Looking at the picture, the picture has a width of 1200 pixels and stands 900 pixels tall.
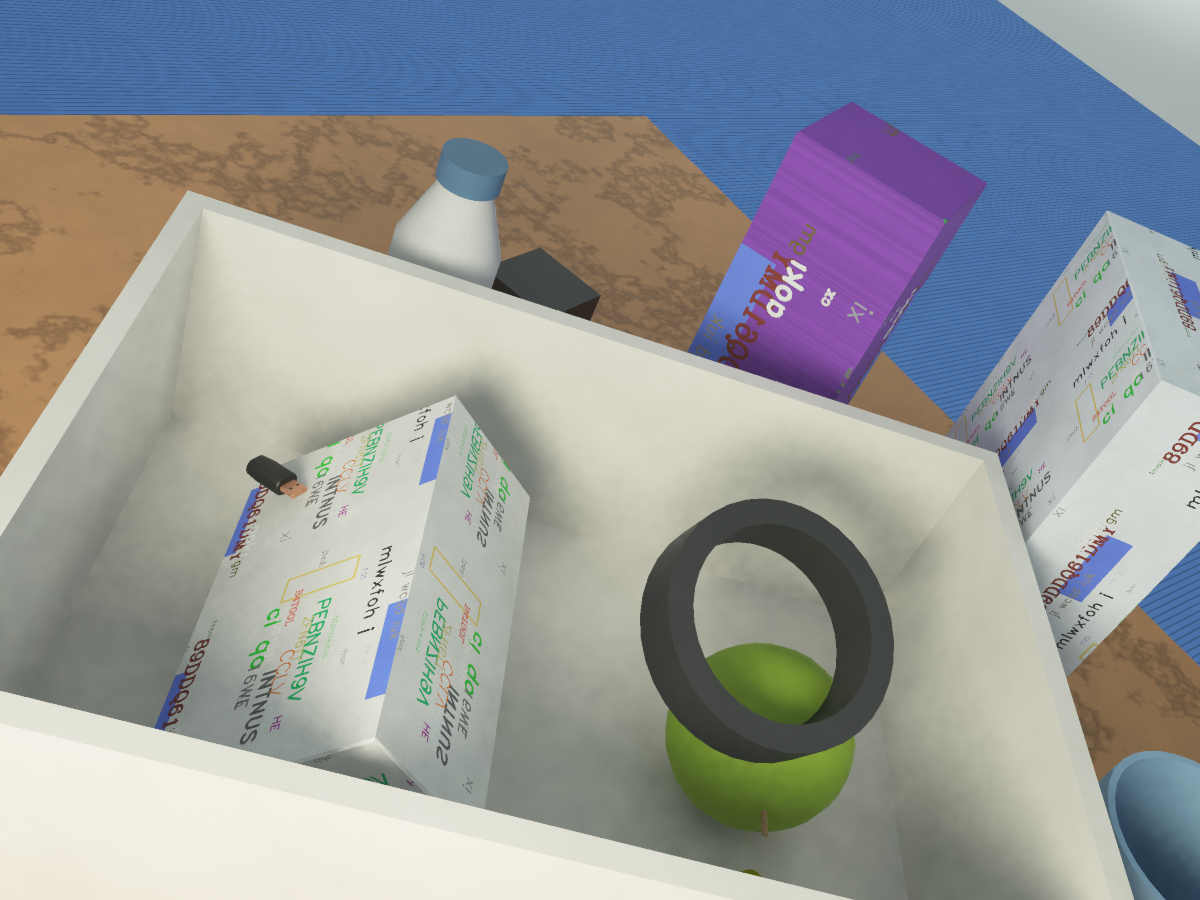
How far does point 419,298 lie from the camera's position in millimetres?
517

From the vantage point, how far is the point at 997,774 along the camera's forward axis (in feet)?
1.554

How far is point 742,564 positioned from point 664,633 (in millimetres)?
186

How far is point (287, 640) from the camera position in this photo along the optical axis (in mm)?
405

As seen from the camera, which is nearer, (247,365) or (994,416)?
(247,365)

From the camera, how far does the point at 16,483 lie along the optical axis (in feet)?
1.190

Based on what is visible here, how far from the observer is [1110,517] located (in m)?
0.518

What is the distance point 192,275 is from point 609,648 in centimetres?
24.7

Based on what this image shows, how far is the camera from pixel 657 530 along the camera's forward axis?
1.962ft

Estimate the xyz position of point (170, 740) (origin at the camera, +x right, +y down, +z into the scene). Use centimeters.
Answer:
(-11.4, 7.7, 32.0)

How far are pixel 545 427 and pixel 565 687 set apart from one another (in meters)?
0.119

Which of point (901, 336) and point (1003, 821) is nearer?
point (1003, 821)

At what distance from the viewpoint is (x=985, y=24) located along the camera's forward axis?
4.947m

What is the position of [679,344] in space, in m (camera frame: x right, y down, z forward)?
(0.050, -0.067, 0.765)

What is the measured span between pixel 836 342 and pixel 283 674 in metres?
0.321

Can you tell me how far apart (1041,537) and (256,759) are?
0.357 m

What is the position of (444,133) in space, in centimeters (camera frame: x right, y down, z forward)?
(-11.1, -22.6, 85.9)

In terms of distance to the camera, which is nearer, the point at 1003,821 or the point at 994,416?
the point at 1003,821

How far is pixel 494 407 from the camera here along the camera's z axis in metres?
0.553

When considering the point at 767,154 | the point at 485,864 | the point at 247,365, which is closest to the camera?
the point at 485,864

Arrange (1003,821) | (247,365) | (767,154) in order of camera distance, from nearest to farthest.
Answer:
(1003,821), (247,365), (767,154)

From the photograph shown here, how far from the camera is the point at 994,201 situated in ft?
11.737

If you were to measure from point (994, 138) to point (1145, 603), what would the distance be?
2124 mm
